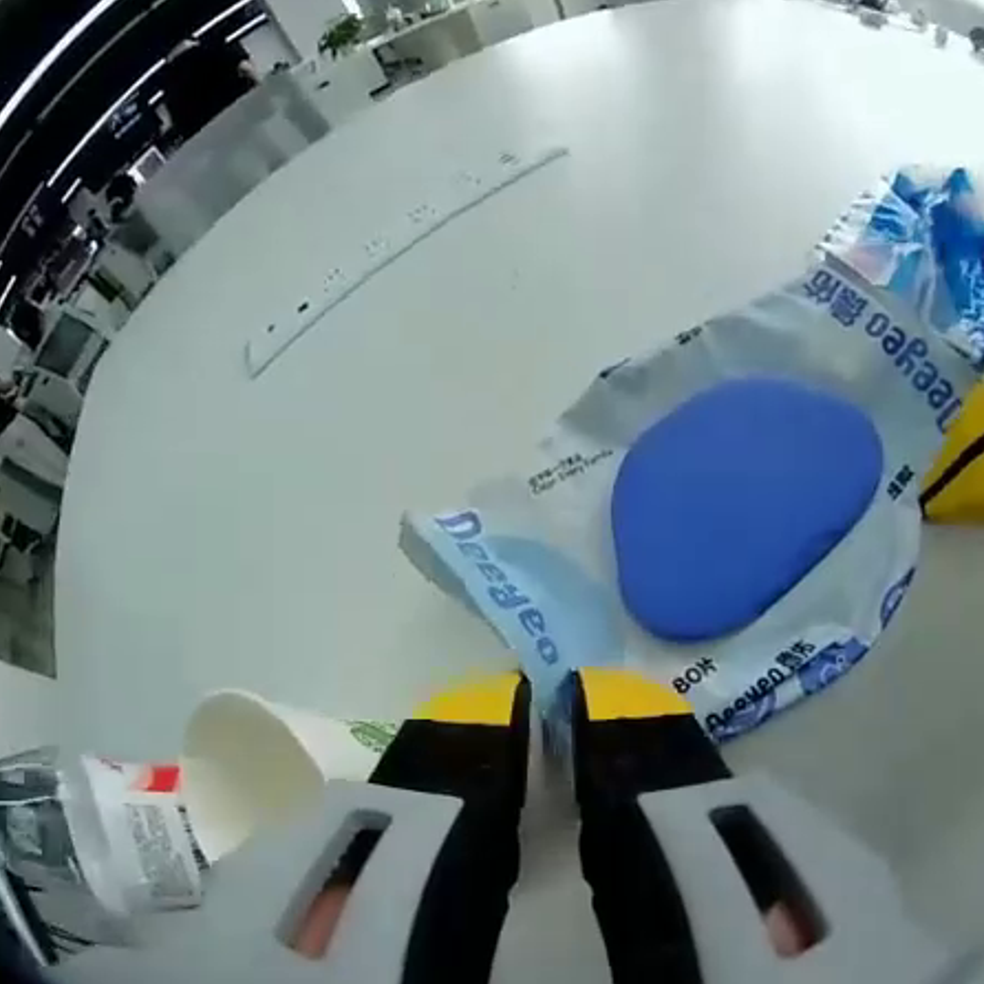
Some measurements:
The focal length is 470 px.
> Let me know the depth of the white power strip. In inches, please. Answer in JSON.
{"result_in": 12.2}
